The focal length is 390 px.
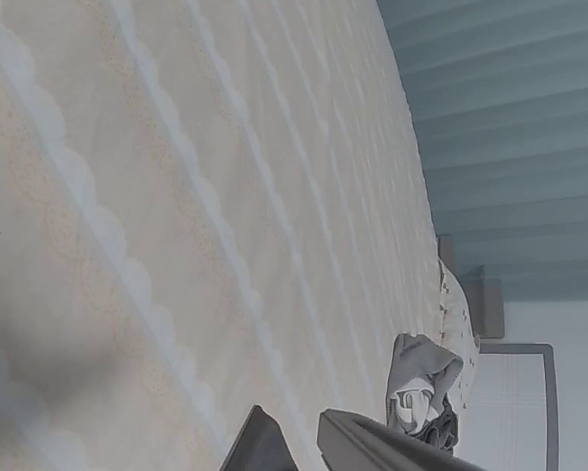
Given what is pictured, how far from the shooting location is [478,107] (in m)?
1.50

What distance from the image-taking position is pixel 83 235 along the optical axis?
5.80 inches

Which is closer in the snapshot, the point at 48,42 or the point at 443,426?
the point at 48,42

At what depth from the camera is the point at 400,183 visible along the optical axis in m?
0.89

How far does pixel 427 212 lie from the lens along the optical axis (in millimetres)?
1349

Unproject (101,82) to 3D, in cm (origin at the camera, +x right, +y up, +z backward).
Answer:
(-8.6, 7.4, -16.1)

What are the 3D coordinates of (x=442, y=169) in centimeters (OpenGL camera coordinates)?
(62.0, 26.2, -167.8)

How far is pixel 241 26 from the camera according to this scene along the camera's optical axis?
0.29m

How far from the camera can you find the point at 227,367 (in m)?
0.24

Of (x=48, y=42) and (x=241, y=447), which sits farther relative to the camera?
(x=241, y=447)

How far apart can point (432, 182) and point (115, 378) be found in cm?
172.5

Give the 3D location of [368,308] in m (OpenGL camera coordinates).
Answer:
(0.104, -0.097, -0.556)

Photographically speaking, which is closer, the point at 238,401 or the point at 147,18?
the point at 147,18

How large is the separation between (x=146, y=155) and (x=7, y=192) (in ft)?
0.27

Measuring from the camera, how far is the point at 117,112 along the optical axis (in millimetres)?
170

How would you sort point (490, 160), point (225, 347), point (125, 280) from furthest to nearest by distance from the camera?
point (490, 160) > point (225, 347) > point (125, 280)

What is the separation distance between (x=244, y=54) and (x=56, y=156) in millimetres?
200

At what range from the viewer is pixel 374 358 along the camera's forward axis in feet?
1.94

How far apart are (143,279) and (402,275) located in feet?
2.31

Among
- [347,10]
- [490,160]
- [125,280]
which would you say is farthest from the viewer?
[490,160]

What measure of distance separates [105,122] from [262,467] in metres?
0.24

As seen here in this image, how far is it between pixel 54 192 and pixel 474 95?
1.64 meters

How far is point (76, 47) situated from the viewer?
0.487 feet
